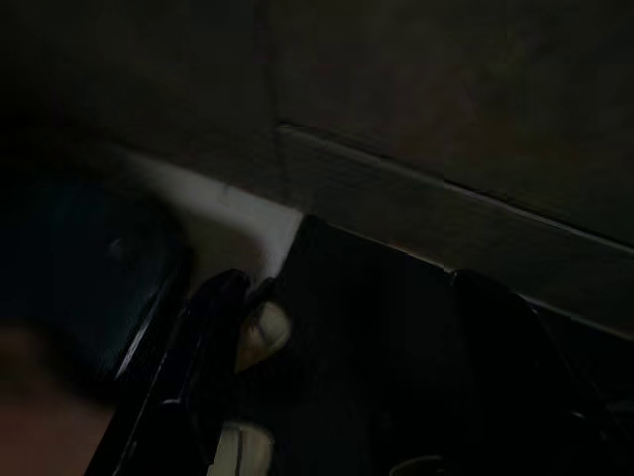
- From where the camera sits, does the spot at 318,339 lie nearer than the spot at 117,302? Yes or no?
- no
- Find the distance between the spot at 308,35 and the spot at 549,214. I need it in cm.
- roughly 30 cm
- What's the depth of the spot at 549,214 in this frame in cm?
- Maybe 41 cm.
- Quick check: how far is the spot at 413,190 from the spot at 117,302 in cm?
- I get 33 cm.
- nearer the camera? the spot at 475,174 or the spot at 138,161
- The spot at 475,174 is closest.
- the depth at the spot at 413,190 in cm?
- Somewhere near 47 cm.
